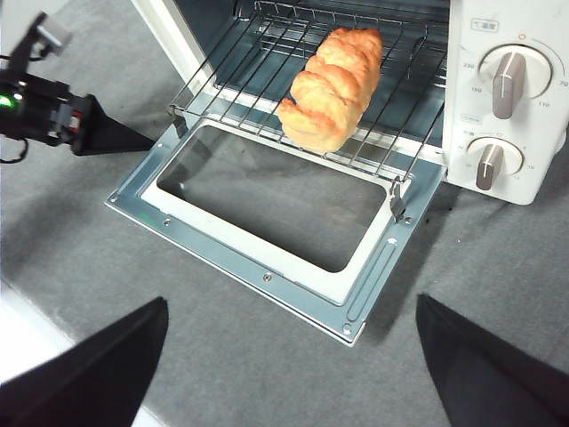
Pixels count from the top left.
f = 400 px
closest between the spot at (367, 323) and the spot at (27, 58) ... the spot at (367, 323)
depth order the spot at (363, 381) vs the spot at (542, 52) - farther ... the spot at (363, 381)
the spot at (212, 157) distance to camera ... 47 centimetres
